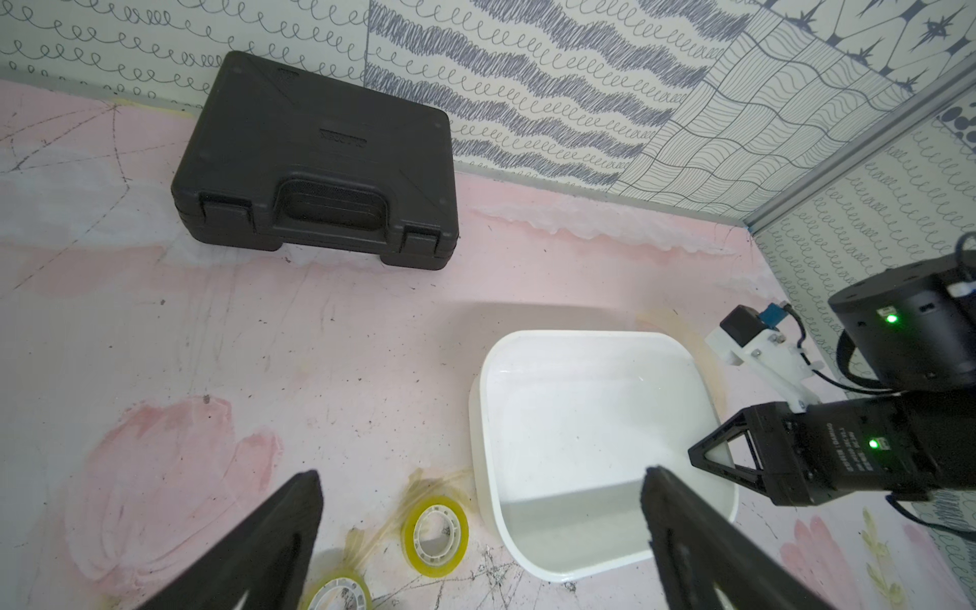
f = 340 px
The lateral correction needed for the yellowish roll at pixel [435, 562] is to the left.
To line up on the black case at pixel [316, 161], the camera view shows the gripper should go up.
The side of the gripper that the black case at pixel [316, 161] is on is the left.
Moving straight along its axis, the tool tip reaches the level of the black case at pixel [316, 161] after 10.5 in.
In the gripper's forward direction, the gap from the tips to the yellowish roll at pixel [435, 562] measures 3.0 in.
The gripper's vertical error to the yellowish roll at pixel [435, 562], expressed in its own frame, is 7.2 in down.
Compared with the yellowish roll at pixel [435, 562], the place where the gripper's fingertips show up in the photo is higher.
